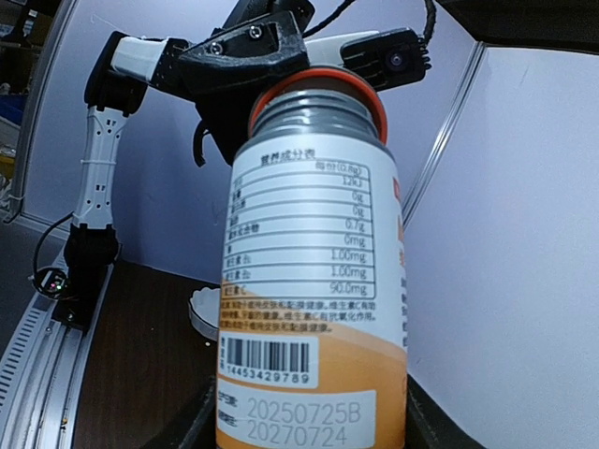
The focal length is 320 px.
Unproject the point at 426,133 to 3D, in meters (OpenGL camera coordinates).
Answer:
(0.358, 0.260, -0.859)

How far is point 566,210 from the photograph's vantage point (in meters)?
0.512

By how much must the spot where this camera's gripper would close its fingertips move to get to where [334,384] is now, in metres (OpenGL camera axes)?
(0.005, 0.020, 0.030)

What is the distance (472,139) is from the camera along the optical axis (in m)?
0.792

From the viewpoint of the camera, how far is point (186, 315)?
0.592 meters

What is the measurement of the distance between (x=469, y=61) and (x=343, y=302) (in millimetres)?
1029

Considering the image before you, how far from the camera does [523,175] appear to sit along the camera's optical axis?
2.057 ft

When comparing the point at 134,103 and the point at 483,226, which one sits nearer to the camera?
the point at 134,103

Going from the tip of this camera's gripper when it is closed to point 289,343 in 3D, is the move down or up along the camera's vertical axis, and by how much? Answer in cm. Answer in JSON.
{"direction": "up", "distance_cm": 2.9}

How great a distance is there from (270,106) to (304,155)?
2.8 cm

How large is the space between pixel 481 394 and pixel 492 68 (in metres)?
0.889

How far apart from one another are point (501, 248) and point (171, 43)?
2.422 ft

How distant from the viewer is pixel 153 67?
0.275m

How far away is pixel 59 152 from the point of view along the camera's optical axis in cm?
55.0

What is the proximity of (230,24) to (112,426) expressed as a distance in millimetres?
477

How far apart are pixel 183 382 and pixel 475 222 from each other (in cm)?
73.1

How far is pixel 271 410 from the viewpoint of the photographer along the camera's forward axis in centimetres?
6.1

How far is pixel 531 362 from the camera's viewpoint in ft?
1.597

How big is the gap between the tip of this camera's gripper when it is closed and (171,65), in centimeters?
28.7

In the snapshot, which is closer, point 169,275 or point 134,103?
point 134,103

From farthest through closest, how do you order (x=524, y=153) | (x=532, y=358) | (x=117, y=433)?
(x=524, y=153) → (x=532, y=358) → (x=117, y=433)

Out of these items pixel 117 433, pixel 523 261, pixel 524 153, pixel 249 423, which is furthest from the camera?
pixel 524 153

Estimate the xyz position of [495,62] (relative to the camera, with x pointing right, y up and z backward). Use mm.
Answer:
(583, 487, -760)

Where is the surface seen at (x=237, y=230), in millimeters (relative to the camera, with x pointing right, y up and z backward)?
(-17, -2, -79)

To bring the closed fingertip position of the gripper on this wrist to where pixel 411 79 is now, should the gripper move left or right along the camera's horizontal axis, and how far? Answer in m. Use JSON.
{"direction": "right", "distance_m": 0.066}

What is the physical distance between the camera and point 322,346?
0.064 m

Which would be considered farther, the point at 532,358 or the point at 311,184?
the point at 532,358
